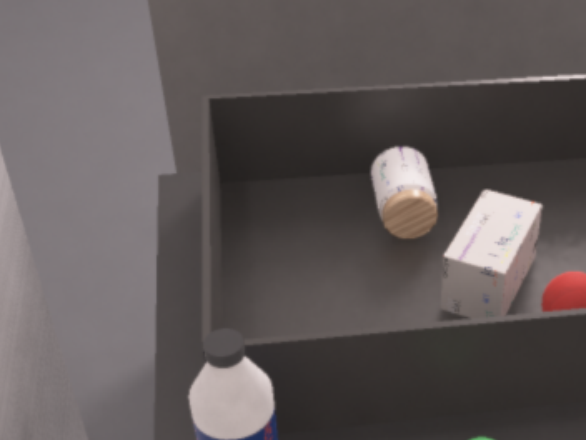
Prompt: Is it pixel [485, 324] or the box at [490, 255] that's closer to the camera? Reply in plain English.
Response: pixel [485, 324]

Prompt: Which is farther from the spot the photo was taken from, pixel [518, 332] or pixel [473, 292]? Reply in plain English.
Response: My answer is pixel [473, 292].

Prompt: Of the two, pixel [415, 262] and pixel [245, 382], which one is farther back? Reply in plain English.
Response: Pixel [415, 262] is further.

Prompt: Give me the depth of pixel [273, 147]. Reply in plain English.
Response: Maybe 1.238 metres.

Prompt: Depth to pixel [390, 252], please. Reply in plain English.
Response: I'd estimate 1.149 metres.

